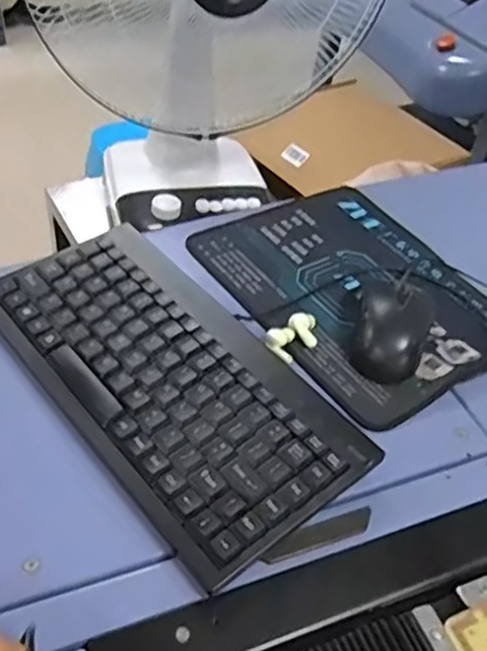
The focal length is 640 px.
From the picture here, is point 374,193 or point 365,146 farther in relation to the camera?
point 365,146

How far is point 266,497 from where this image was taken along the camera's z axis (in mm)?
388

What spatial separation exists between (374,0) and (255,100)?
0.215 m

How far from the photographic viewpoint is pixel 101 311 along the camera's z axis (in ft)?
1.590

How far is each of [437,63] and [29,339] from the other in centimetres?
129.3

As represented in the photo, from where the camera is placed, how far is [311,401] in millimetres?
446

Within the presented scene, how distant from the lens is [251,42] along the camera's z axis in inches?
37.91

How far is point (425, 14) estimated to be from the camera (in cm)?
142.7

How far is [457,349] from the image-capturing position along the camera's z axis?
1.735 feet

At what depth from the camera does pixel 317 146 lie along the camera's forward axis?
60.55 inches

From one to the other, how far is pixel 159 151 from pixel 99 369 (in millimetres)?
713

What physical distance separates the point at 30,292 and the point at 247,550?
25.8 centimetres

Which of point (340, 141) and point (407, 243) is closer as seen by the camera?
point (407, 243)

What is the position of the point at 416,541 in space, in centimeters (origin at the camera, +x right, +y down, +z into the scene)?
(10.9, 13.6, 40.7)

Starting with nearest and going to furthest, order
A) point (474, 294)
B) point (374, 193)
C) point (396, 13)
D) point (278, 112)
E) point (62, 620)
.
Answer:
1. point (62, 620)
2. point (474, 294)
3. point (374, 193)
4. point (278, 112)
5. point (396, 13)

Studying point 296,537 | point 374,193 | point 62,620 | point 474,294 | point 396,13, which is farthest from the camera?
point 396,13

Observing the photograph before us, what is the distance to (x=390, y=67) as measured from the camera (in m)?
1.513

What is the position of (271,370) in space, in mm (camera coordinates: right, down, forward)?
(20, 32, 462)

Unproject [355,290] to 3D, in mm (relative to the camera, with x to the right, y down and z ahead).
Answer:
(98, -30, 573)

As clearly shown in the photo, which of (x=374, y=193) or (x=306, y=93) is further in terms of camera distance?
(x=306, y=93)

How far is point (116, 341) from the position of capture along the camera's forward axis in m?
0.465

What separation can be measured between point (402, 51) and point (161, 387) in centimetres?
130.0

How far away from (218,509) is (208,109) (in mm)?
775
